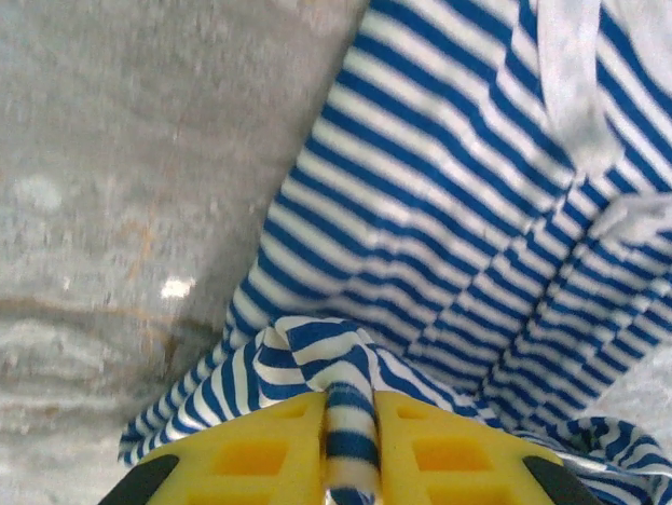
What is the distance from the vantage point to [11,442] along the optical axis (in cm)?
15.4

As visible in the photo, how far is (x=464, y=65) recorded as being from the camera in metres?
0.118

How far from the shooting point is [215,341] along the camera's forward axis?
0.499 ft

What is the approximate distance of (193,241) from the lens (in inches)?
5.13

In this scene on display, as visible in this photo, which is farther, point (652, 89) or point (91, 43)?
point (652, 89)

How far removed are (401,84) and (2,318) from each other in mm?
137

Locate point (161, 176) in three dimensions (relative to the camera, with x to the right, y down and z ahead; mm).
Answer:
(-48, -21, 118)

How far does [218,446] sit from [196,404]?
0.072 metres

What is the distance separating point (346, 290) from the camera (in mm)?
143

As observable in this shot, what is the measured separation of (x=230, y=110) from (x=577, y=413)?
0.710ft

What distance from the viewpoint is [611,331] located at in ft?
0.624

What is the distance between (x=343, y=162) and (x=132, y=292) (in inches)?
3.07

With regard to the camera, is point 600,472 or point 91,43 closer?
point 91,43

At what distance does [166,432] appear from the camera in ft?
0.478

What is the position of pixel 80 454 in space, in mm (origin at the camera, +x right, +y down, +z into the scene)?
(-100, 79, 165)

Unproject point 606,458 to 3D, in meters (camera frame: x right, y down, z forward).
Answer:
(0.091, 0.069, 0.138)

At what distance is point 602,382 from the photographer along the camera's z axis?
0.205 meters

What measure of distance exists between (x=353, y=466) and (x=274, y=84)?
0.305 ft

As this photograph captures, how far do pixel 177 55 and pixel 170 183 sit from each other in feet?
0.111

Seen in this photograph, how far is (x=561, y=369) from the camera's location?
0.196 meters

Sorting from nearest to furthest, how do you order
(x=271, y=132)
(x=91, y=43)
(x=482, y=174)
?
(x=91, y=43), (x=271, y=132), (x=482, y=174)

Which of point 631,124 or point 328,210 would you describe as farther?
point 631,124

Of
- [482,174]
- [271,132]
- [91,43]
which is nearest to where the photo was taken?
[91,43]
